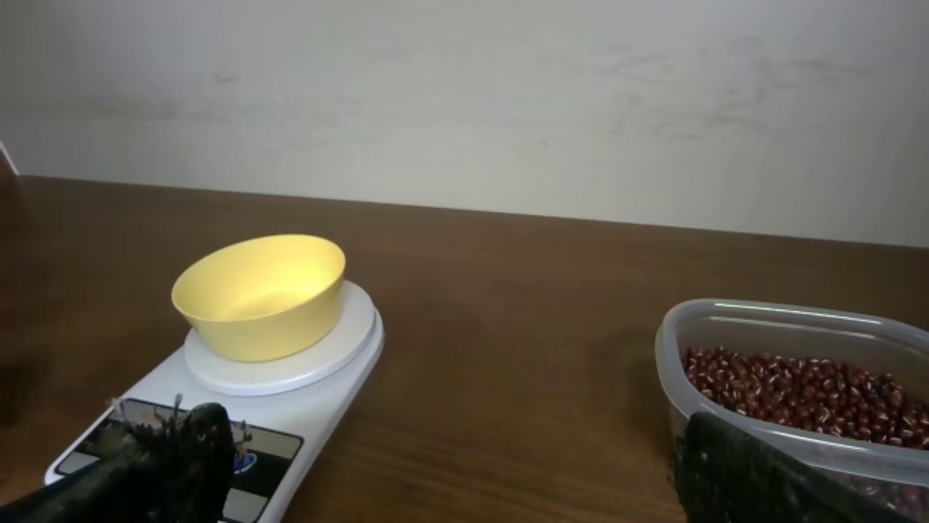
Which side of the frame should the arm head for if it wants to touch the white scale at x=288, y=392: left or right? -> Left
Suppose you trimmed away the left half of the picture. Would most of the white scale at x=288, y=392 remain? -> No
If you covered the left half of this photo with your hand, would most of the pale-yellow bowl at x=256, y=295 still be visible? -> No
